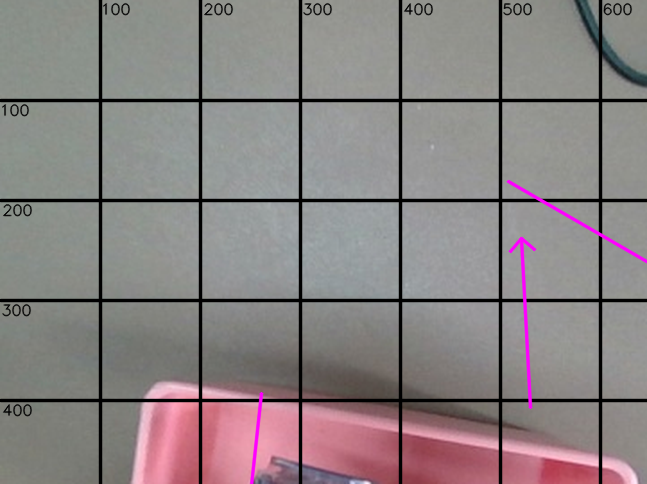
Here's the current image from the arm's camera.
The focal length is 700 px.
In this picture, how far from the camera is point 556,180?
26.6 cm

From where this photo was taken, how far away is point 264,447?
26.3 cm

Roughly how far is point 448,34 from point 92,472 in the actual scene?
22.1 cm

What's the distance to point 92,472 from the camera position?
27.0 cm

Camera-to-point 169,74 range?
28.0 cm

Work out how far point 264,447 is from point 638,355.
14.8 cm

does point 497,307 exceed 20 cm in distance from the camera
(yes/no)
yes

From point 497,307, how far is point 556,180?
5.4 cm

